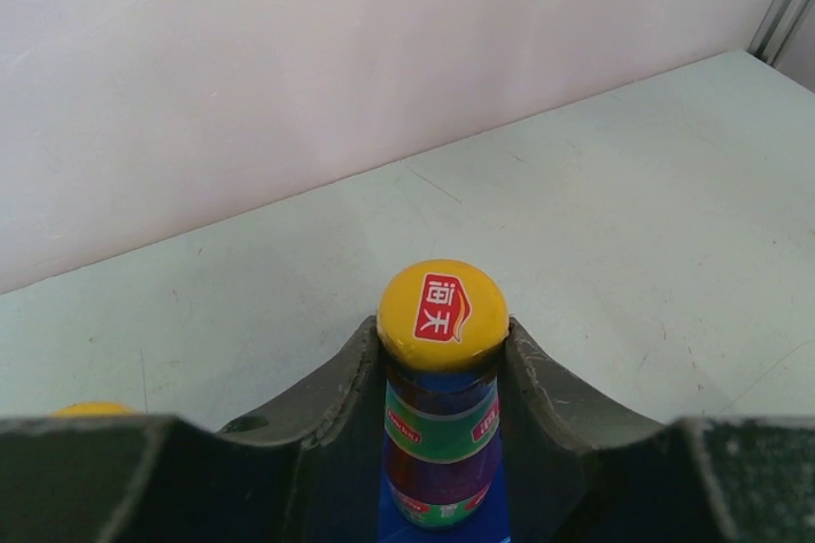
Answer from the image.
the yellow cap near column 442, row 312 grasp width: 32 mm
